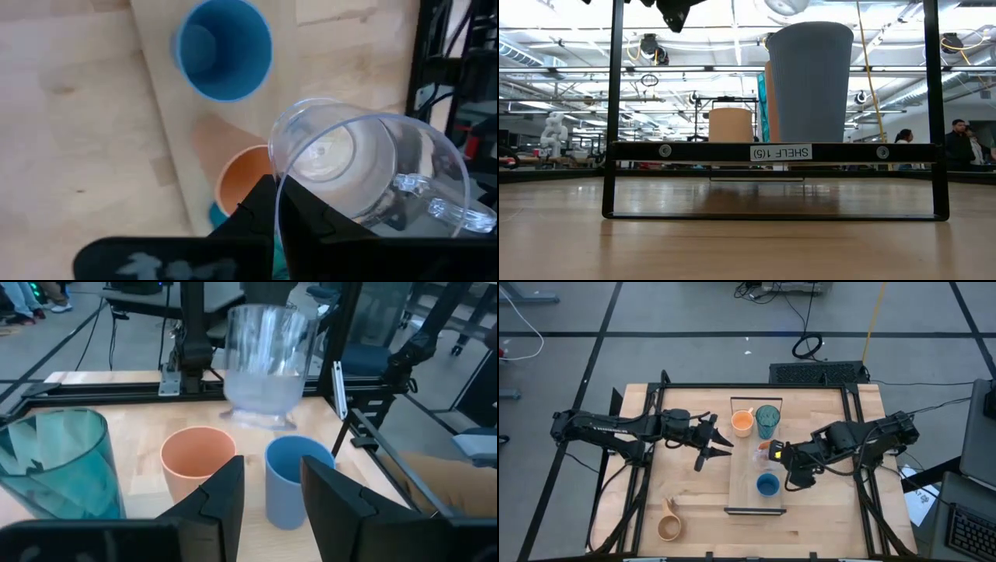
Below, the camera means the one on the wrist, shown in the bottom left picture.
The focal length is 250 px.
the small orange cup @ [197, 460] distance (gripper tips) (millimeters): 208
